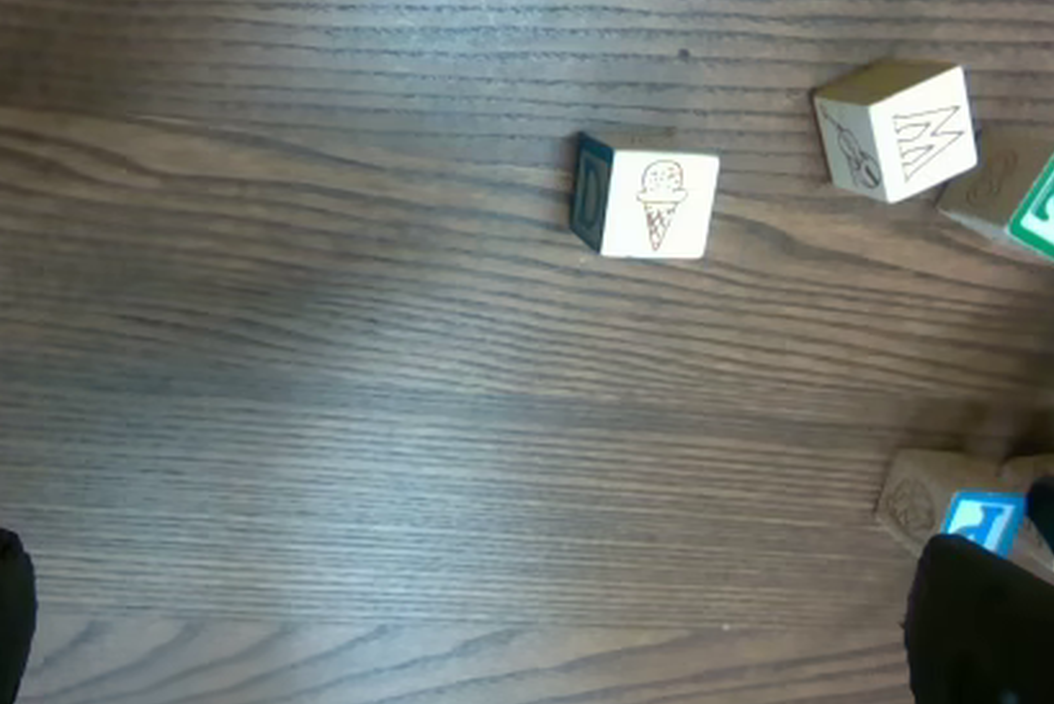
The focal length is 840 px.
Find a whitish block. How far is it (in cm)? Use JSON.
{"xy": [895, 112], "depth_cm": 22.8}
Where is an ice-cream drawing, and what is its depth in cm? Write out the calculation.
Location: (666, 192)
Edge pixels: (655, 162), (669, 227)
Size in the image = sqrt((669 - 655)**2 + (227 - 162)**2) = 66 px
Actual size ~ 1.8 cm
Distance = focal length * actual size / size in the image = 840 * 1.8 / 66 = 22.9 cm
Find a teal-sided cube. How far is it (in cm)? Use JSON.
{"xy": [1037, 199], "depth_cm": 24.5}
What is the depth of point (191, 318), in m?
0.243
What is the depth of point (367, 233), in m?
0.244
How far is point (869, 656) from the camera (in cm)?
33.7
